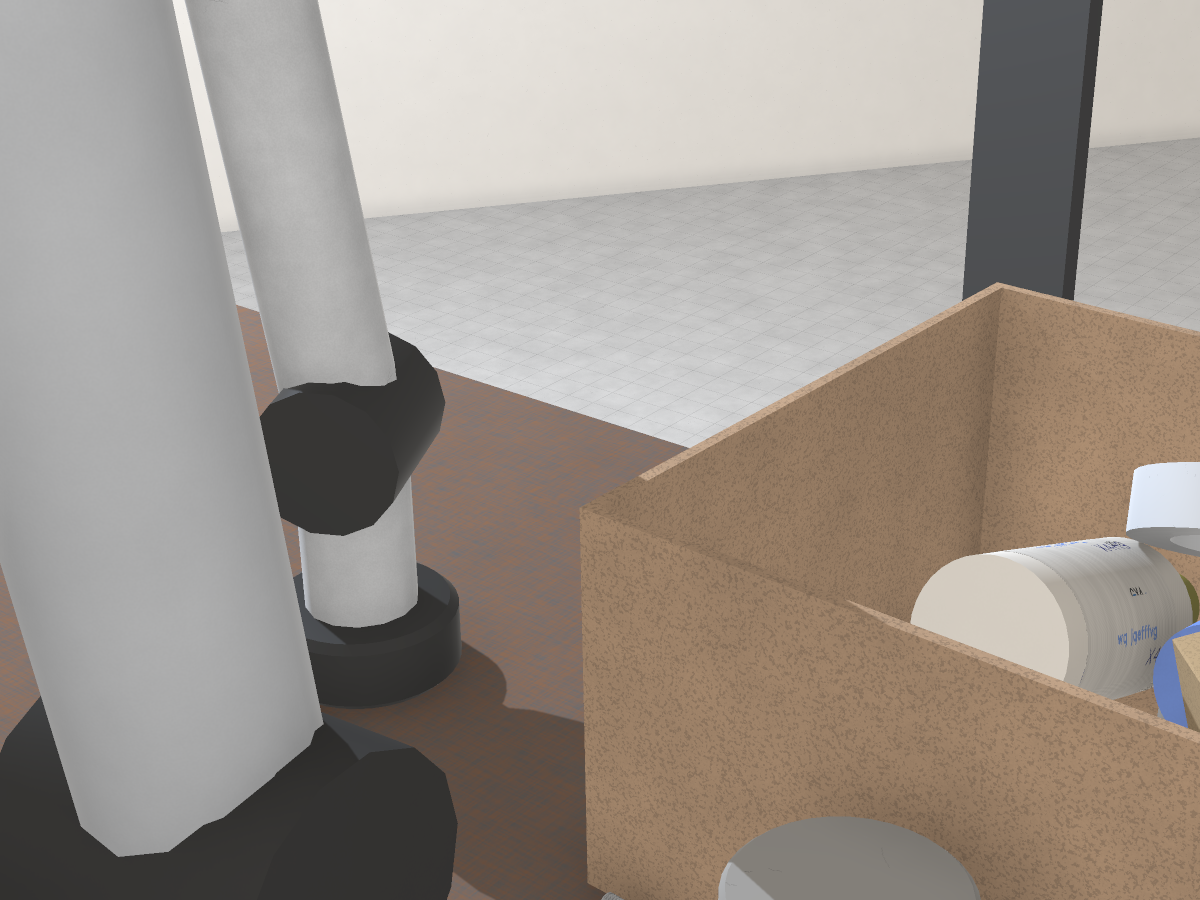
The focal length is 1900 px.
Query: Is the bottle seen at column 1065, row 610 in excess of 0.4 m from the lens? (yes/no)
Result: yes
Query: What's the depth of point column 641, row 635 in this frame (m)?
Result: 0.69
Query: Quick one: point column 1190, row 590 or point column 391, row 35, which is farther out from the camera?
Result: point column 391, row 35
